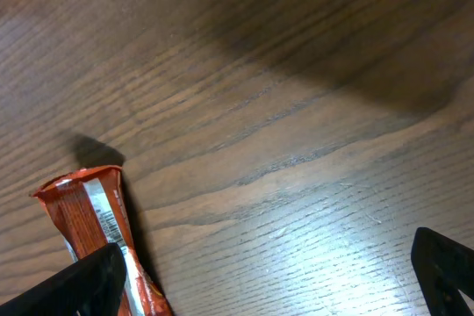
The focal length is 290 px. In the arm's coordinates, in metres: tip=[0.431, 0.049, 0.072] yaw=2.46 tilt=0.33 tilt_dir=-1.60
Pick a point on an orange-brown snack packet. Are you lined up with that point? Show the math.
Orange-brown snack packet: at (80, 197)
Spot straight below the gripper: (287, 191)
Offset right in the image ≈ -0.120 m
Offset up in the image ≈ -0.002 m
Image right, in the arm's axes = (cos(yaw), sin(yaw)) = (cos(2.46), sin(2.46)) = (-0.777, 0.630)
Image up, in the arm's axes = (-sin(yaw), cos(yaw)) = (-0.630, -0.777)
Move = offset right × image right + offset up × image up = -0.120 × (-0.777, 0.630) + (-0.002) × (-0.630, -0.777) = (0.095, -0.074) m
Goal = tip + move = (0.431, 0.049) + (0.095, -0.074) = (0.526, -0.025) m
Length of the move = √(0.095² + (-0.074)²) = 0.120 m
Lined up (within 0.02 m)? 0.120 ≥ 0.02, so no
